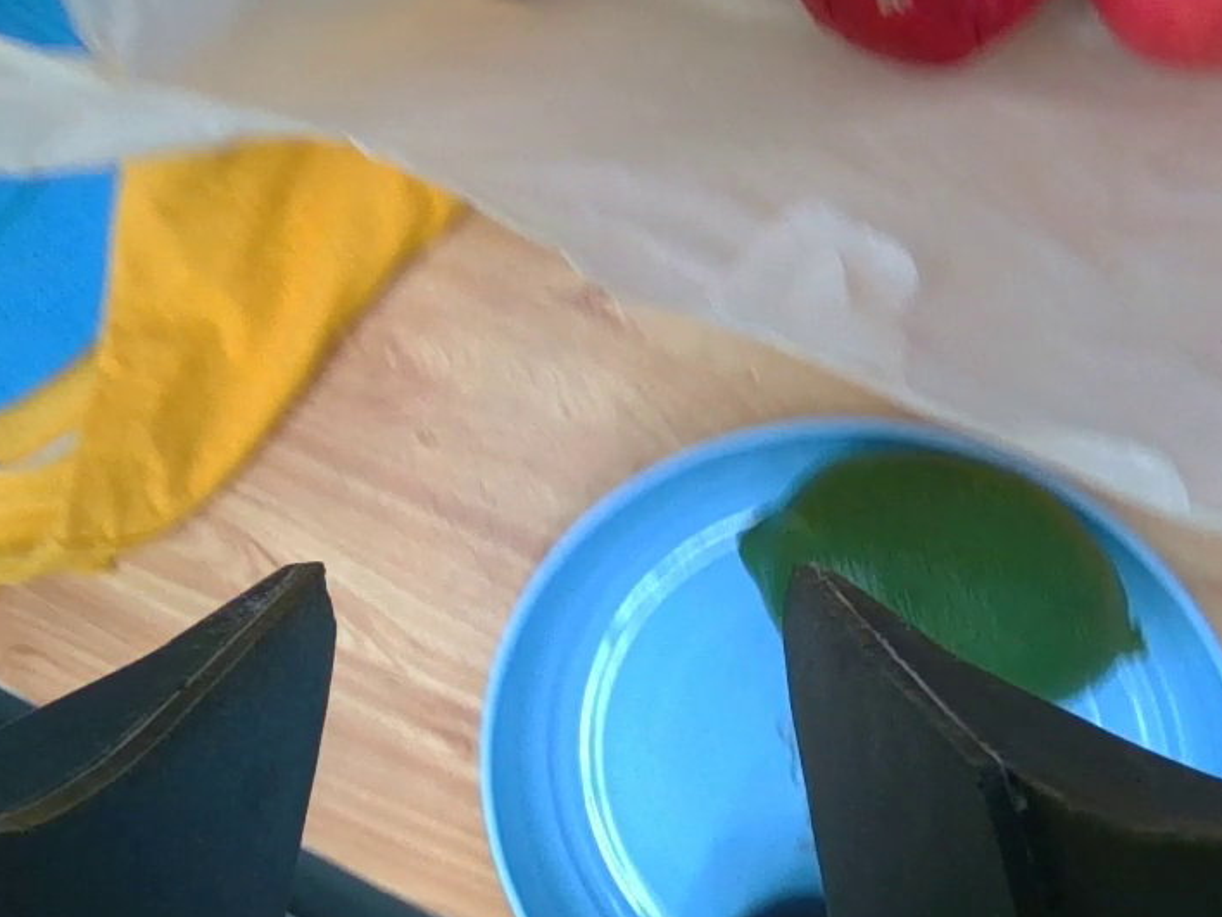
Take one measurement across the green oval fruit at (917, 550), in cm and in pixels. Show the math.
True size ≈ 8.3 cm
Edge pixels: (770, 508), (1133, 613)
Size in pixels = sqrt((1133 - 770)^2 + (613 - 508)^2) = 378 px
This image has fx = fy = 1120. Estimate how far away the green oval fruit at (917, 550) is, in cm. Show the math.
Depth = focal length * true size / size in pixels = 1120 * 8.3 / 378 = 24.6 cm
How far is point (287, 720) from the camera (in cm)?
12.5
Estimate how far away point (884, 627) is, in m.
0.116
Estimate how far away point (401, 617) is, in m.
0.355
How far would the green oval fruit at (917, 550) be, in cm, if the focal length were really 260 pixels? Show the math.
Depth = focal length * true size / size in pixels = 260 * 8.3 / 378 = 5.7 cm
